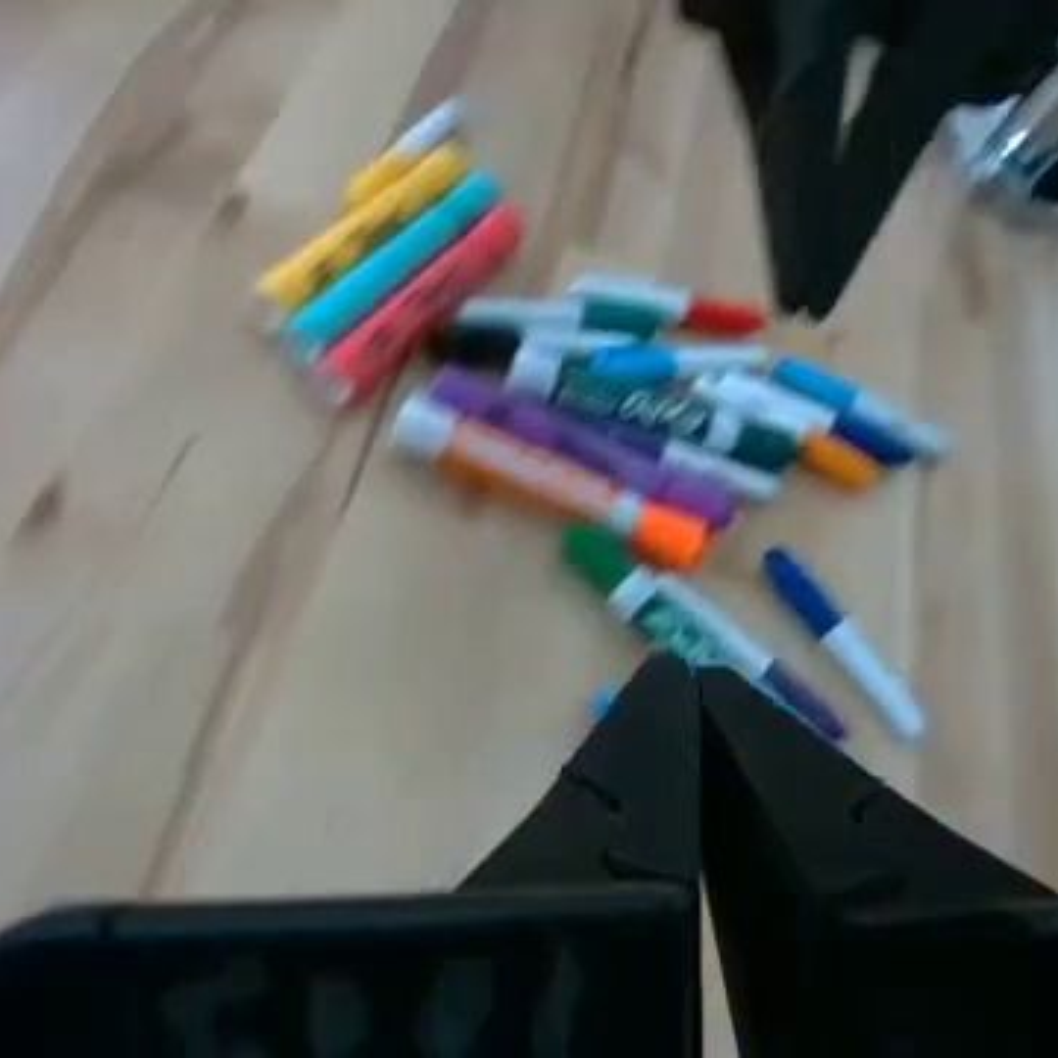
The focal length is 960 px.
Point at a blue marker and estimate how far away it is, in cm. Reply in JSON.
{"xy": [800, 377], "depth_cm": 41.3}
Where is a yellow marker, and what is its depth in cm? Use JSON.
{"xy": [345, 245], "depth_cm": 35.5}
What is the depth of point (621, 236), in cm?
43.3
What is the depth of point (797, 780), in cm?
7.7
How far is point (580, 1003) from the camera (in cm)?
3.7
